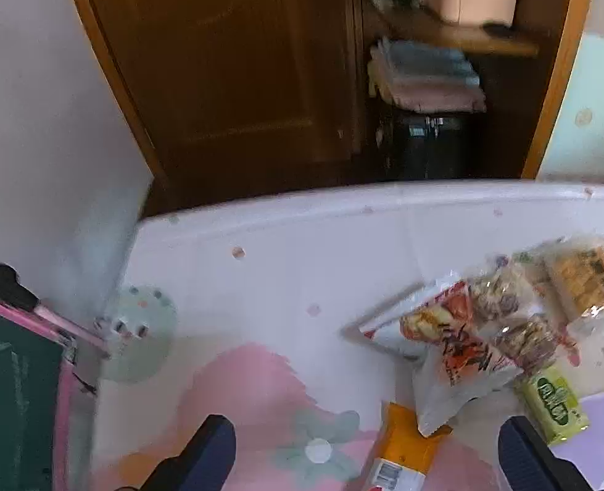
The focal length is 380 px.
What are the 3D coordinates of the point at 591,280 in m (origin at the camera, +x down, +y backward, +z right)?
(0.020, -0.273, 0.261)

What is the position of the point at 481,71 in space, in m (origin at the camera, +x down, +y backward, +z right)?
(-0.527, -0.931, 0.483)

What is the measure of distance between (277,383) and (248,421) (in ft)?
0.137

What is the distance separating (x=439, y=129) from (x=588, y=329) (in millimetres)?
854

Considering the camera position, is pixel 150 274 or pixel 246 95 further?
pixel 246 95

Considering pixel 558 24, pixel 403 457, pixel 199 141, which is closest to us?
pixel 403 457

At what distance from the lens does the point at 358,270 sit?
370mm

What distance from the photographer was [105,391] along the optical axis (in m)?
0.337

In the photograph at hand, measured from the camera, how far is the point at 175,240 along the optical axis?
0.444m

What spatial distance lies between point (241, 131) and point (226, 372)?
1.247 m

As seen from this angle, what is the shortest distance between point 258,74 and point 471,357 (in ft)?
4.094

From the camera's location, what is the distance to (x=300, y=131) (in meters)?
1.426

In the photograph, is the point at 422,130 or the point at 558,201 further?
the point at 422,130

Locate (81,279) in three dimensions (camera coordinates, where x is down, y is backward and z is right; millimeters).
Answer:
(69, -1031, -683)

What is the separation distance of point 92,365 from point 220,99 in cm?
98.3

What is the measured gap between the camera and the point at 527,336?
266 mm

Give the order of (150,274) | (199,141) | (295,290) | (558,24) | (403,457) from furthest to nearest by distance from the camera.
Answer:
(199,141)
(558,24)
(150,274)
(295,290)
(403,457)

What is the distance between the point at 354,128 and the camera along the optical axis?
4.616 ft

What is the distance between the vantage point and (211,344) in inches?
13.70

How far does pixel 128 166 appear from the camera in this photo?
136.6cm

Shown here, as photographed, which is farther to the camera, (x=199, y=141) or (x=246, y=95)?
(x=199, y=141)

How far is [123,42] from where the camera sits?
110.3 centimetres

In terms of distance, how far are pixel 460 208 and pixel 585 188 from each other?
0.196 meters
